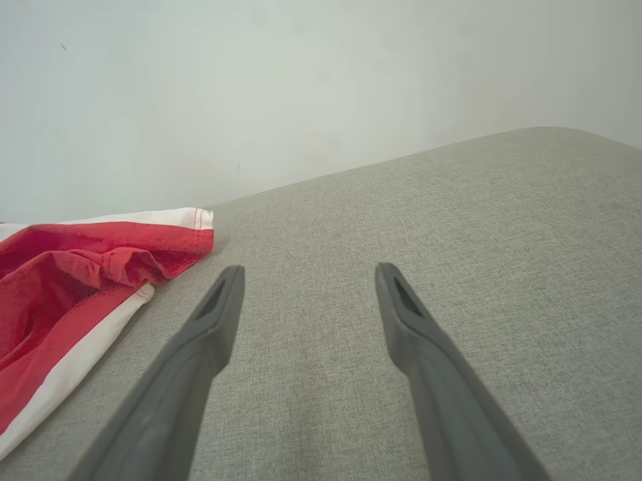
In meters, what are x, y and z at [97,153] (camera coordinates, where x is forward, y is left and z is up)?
(0.574, 0.388, 0.151)

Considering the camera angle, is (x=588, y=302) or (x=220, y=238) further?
(x=220, y=238)

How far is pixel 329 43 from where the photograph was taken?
51.3 centimetres

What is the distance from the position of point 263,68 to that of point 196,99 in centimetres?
12.1

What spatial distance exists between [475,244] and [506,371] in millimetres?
103

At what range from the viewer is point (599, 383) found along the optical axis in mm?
140

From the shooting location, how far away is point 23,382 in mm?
194

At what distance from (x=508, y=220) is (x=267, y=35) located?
0.449 metres

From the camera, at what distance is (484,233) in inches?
9.59

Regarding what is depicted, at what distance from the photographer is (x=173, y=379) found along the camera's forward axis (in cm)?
6.6

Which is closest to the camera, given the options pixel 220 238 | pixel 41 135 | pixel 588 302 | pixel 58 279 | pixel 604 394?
pixel 604 394

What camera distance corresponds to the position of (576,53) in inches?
20.71

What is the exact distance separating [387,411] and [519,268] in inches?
5.08

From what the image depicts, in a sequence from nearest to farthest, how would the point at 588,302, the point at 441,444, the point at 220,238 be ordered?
1. the point at 441,444
2. the point at 588,302
3. the point at 220,238

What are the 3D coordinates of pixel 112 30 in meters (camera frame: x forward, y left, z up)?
(0.493, 0.308, 0.312)

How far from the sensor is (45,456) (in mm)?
169

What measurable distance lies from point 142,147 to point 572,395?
0.650 metres

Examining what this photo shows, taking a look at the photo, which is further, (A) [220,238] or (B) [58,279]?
(A) [220,238]

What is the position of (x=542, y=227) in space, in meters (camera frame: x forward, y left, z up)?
(0.235, -0.163, 0.010)

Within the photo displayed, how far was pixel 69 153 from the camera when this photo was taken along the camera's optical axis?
1.872 ft

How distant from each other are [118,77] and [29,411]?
0.515m

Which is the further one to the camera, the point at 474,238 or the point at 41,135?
the point at 41,135

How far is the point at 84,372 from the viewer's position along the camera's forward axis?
8.07 inches
